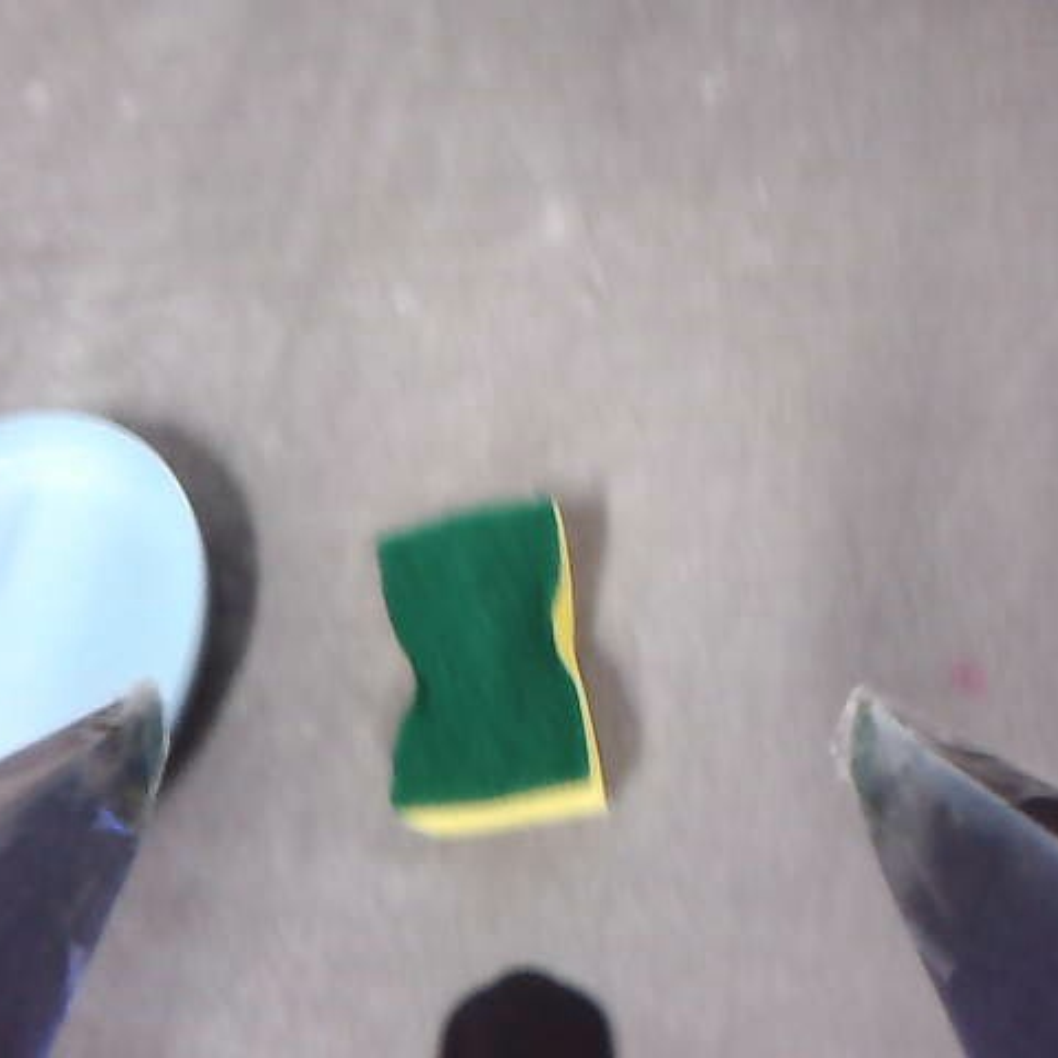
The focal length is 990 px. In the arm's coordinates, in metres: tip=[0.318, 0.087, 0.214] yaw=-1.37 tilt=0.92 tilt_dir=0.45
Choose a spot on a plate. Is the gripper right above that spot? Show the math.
Plate: pixel (12, 598)
Where the gripper would land: (706, 924)
Offset right in the picture ≈ -0.292 m
Offset up in the picture ≈ 0.142 m
Picture right, in the arm's axes = (cos(yaw), sin(yaw)) = (cos(-1.37), sin(-1.37)) = (0.199, -0.980)
Picture up, in the arm's axes = (-sin(yaw), cos(yaw)) = (0.980, 0.199)
Move = offset right · picture right + offset up · picture up = -0.292 · (0.199, -0.980) + 0.142 · (0.980, 0.199) = (0.081, 0.314) m
Goal = tip + move = (0.318, 0.087) + (0.081, 0.314) = (0.399, 0.401) m
Distance to move = √(0.081² + 0.314²) = 0.324 m
Lined up (within 0.02 m)? 0.324 ≥ 0.02, so no
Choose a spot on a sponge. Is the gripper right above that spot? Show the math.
Sponge: pixel (490, 664)
Where the gripper would land: (706, 924)
Offset right in the picture ≈ -0.058 m
Offset up in the picture ≈ 0.076 m
Picture right, in the arm's axes = (cos(yaw), sin(yaw)) = (cos(-1.37), sin(-1.37)) = (0.199, -0.980)
Picture up, in the arm's axes = (-sin(yaw), cos(yaw)) = (0.980, 0.199)
Move = offset right · picture right + offset up · picture up = -0.058 · (0.199, -0.980) + 0.076 · (0.980, 0.199) = (0.063, 0.072) m
Goal = tip + move = (0.318, 0.087) + (0.063, 0.072) = (0.381, 0.159) m
Distance to move = √(0.063² + 0.072²) = 0.096 m
Lined up (within 0.02 m)? 0.096 ≥ 0.02, so no
